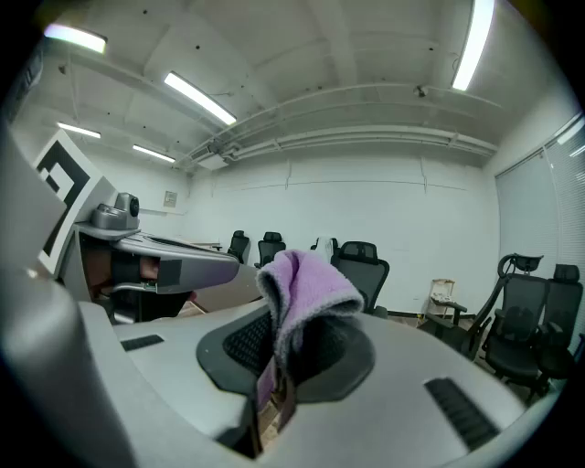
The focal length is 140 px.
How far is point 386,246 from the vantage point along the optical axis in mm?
1910

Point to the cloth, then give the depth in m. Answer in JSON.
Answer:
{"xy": [306, 292], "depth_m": 0.084}

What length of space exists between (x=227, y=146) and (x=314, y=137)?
2.12m

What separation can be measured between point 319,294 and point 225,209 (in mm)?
3854

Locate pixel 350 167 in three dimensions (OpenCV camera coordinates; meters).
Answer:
(1.021, -1.153, 2.235)

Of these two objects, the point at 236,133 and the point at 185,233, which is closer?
the point at 236,133

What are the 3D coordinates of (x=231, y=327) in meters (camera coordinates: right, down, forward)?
(-0.032, 0.049, 0.060)

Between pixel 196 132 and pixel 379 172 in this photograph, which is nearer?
pixel 379 172

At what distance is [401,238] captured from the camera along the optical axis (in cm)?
181.8

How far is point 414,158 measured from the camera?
176.5cm

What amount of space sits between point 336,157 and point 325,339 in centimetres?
282.8

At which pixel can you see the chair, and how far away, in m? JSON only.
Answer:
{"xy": [364, 271], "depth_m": 1.093}

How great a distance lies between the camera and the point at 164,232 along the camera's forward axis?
3822 mm

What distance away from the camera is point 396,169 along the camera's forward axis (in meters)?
1.90

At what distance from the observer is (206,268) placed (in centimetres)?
9.7

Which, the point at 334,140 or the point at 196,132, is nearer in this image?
the point at 334,140

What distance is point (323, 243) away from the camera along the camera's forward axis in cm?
219.8

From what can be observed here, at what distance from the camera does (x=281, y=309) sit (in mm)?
80

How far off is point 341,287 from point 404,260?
95.26 inches
